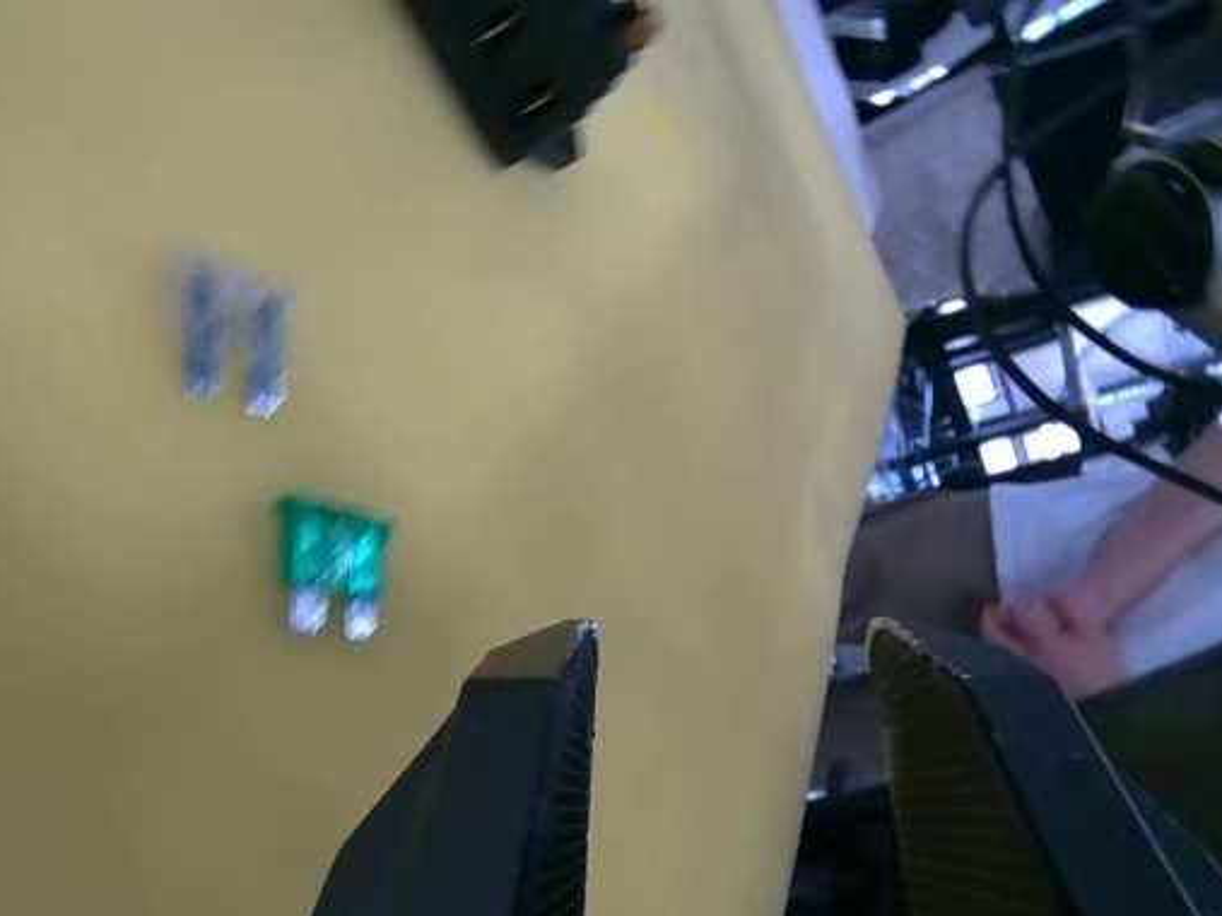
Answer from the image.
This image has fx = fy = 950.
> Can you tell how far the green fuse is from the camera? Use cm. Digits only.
14
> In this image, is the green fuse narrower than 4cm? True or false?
true
